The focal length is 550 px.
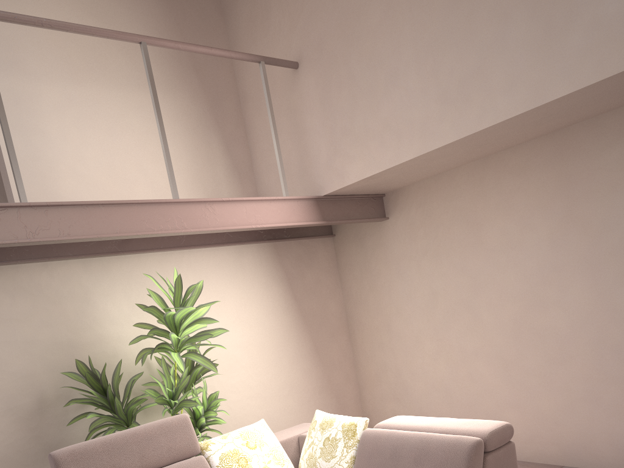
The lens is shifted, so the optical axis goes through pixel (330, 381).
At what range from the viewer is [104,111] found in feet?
13.0

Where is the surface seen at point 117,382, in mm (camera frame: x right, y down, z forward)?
(-1383, 5, 3580)

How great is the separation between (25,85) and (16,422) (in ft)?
7.27

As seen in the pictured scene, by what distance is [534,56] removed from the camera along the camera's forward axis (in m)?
2.81

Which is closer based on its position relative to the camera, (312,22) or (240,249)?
(312,22)

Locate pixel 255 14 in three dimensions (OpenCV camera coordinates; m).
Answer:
(-0.59, -2.86, 4.29)

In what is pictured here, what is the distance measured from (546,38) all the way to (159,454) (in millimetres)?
2966

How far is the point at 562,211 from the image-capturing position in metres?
3.55

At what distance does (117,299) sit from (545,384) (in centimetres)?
309

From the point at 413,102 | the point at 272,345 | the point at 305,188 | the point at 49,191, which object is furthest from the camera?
the point at 272,345

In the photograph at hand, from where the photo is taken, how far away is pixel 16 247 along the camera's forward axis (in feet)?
11.5

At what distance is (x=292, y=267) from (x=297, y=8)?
192cm

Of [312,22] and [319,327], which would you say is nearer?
[312,22]

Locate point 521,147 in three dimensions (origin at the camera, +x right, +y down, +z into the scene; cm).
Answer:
(126, -155, 366)

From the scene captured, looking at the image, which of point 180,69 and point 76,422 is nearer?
point 76,422

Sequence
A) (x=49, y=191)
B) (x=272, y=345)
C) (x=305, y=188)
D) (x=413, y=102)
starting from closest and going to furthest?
(x=413, y=102), (x=49, y=191), (x=305, y=188), (x=272, y=345)

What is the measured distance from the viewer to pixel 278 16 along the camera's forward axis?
162 inches

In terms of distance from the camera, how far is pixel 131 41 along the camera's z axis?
3287 millimetres

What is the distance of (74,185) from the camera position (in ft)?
12.6

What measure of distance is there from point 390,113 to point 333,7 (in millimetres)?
881

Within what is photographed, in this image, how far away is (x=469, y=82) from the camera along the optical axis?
3.10 m

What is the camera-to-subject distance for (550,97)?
279 centimetres

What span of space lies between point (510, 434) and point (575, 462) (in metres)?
1.40
